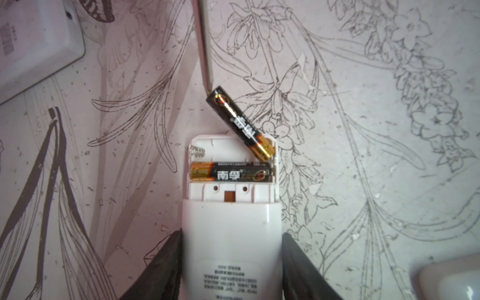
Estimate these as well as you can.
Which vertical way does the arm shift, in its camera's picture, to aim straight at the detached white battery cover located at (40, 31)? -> Up.
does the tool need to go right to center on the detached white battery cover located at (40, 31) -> No.
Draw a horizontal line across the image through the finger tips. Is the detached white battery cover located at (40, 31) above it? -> Yes.
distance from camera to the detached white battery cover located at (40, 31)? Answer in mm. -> 119 mm.
